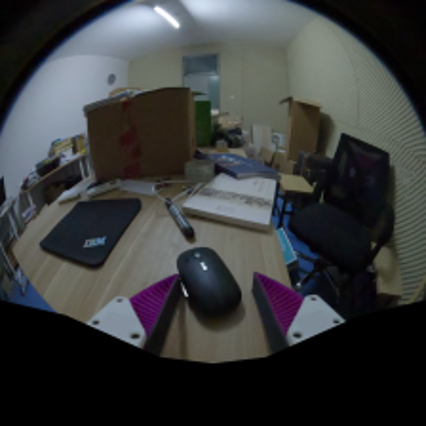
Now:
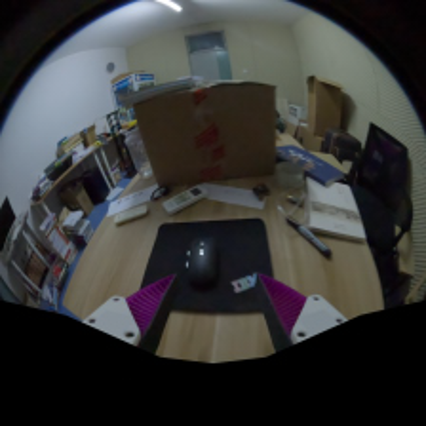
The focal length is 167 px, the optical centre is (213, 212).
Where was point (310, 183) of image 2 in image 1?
[220, 177]
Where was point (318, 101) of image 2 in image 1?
[293, 123]
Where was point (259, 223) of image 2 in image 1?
[137, 203]
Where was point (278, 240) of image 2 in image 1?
[145, 217]
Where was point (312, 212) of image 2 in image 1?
[198, 196]
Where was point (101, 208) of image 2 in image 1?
hidden
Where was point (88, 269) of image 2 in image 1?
[32, 228]
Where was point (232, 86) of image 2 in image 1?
[150, 93]
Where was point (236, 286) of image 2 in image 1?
[86, 243]
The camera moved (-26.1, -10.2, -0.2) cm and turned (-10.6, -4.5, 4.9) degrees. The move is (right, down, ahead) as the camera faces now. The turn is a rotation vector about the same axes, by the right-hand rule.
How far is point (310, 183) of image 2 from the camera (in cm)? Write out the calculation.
Same point in image 1: (220, 177)
Lens distortion: too large to triangulate
Depth by eye ≈ 45.1 cm
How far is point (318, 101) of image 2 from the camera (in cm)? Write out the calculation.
Same point in image 1: (293, 123)
Lens distortion: too large to triangulate
Depth by eye ≈ 125.6 cm
